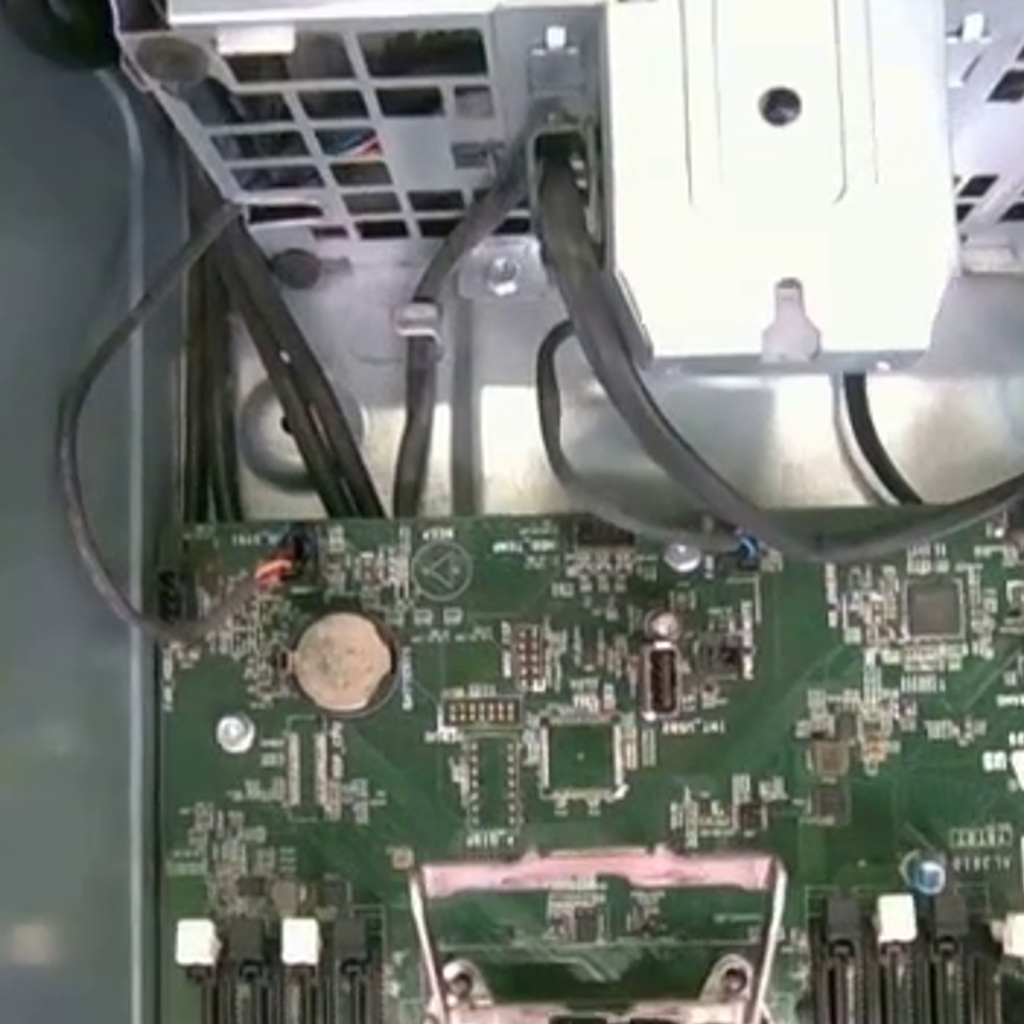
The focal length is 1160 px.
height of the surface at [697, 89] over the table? 0.0 centimetres.
